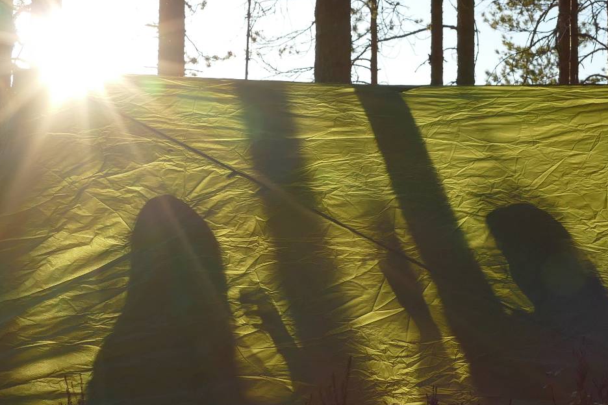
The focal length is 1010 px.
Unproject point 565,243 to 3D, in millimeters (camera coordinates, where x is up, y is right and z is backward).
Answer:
(-261, 1652, -6273)

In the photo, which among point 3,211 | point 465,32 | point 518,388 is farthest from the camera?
point 465,32

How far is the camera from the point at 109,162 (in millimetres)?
6795

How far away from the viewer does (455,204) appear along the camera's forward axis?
21.3 feet

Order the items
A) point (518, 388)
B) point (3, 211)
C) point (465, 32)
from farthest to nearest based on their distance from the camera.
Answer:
point (465, 32) → point (3, 211) → point (518, 388)

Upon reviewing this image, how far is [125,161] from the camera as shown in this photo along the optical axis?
6.80 metres

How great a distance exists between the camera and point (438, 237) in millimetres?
6291

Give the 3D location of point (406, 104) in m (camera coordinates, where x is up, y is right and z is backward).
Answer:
(0.71, 0.74, -7.28)

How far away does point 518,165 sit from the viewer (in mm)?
6749

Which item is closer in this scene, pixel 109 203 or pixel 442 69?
pixel 109 203

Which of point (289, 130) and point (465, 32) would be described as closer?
point (289, 130)

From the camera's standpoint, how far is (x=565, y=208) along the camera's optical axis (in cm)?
648

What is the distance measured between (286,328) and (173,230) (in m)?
1.07

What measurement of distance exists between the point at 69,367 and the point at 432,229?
2.30 meters

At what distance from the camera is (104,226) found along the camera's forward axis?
21.1ft

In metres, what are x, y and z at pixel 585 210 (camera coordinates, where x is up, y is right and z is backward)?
(-0.05, 1.84, -6.46)

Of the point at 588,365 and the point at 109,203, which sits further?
the point at 109,203

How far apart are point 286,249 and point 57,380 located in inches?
60.2

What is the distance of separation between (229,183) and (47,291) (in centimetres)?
131

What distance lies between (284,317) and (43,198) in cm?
179

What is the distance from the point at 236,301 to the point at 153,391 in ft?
2.44

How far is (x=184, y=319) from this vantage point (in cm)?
589

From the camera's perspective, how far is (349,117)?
7.14 meters
